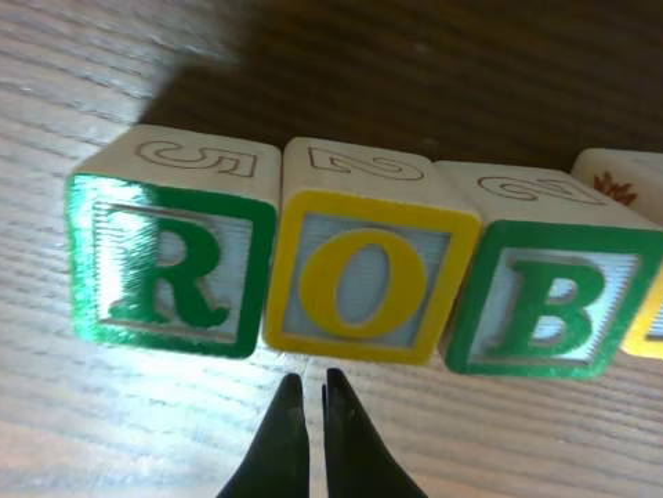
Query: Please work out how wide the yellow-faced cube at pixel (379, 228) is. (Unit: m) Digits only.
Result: 0.029
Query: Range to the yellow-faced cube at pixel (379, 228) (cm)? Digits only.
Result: 6.6
